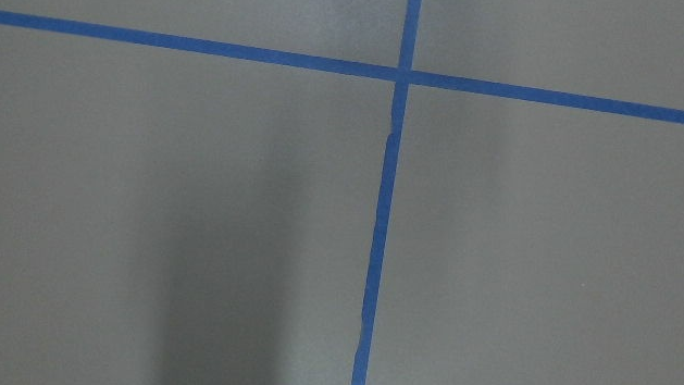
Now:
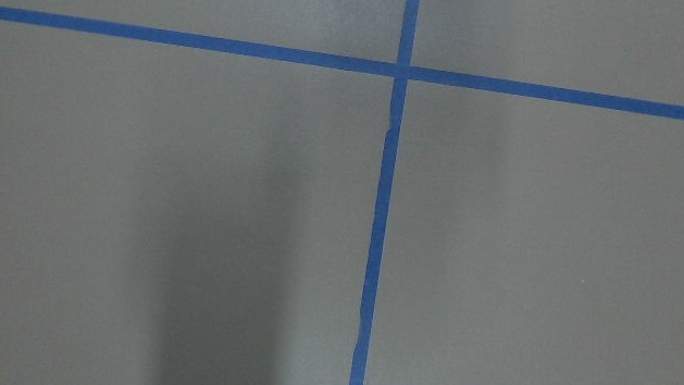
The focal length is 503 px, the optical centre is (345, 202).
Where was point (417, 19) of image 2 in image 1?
[418, 23]
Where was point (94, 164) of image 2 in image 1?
[95, 169]
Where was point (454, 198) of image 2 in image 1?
[454, 202]
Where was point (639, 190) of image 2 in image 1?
[640, 194]
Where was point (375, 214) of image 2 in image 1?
[376, 218]
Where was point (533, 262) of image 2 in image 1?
[533, 266]
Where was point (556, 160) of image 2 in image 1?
[556, 164]
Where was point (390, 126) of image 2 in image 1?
[392, 131]
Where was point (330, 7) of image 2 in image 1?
[331, 11]
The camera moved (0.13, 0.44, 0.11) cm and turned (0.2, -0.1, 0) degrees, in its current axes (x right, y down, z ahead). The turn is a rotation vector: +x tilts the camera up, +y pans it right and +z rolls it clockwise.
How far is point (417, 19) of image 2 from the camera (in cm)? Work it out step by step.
Match in image 1: (418, 23)
Lens distortion: small
With the camera's turn undone = (418, 23) rotated by (-0.2, 0.1, 0) degrees = (419, 25)
Shift in y = 25 - 19 = 6 px, too small to triangulate
Depth by eye ≈ 37.2 cm
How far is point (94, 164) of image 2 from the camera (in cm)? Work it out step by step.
Match in image 1: (95, 169)
Lens distortion: small
With the camera's turn undone = (95, 169) rotated by (-0.2, 0.1, 0) degrees = (96, 171)
Shift in y = 171 - 164 = 7 px, too small to triangulate
Depth by eye ≈ 36.3 cm
